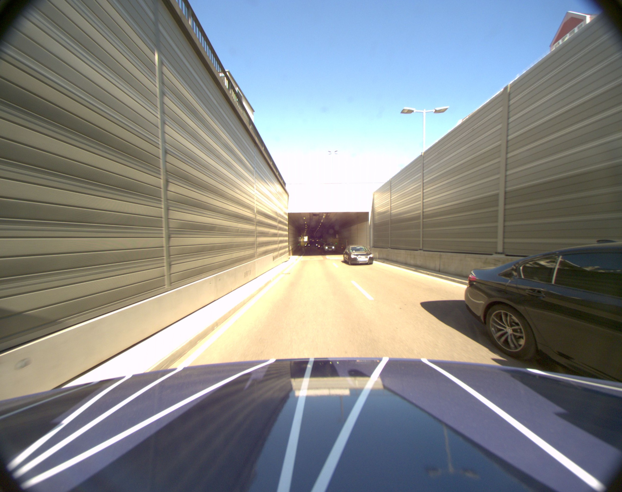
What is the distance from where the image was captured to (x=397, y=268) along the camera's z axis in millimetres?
13063

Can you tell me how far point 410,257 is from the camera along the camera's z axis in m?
12.8

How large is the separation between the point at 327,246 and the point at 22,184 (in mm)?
35176

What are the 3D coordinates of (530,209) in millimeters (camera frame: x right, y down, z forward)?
(5733, -1020, 5741)

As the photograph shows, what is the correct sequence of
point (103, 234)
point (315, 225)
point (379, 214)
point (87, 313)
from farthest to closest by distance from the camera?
point (315, 225) → point (379, 214) → point (103, 234) → point (87, 313)

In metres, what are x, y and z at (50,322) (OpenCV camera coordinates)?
(-2.63, 0.74, 2.20)

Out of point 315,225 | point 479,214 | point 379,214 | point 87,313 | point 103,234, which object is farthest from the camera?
point 315,225

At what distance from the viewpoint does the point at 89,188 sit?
8.54 feet

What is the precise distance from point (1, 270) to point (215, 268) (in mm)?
4006

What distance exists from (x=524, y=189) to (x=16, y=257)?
30.9ft

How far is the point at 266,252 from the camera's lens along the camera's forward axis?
38.9 ft

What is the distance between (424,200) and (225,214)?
32.0 feet

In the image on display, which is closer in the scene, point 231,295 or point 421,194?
point 231,295

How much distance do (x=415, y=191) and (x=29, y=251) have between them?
13578 millimetres

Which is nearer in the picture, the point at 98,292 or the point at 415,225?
the point at 98,292

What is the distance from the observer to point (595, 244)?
4.42 meters

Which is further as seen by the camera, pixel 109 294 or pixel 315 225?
pixel 315 225

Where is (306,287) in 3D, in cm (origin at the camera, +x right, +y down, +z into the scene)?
(-24, 155, 867)

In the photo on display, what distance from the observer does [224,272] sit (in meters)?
6.57

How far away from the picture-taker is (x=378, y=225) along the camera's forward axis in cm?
1989

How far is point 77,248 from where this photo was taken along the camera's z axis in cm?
248

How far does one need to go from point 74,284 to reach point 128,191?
141 centimetres

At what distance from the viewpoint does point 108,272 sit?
2834mm
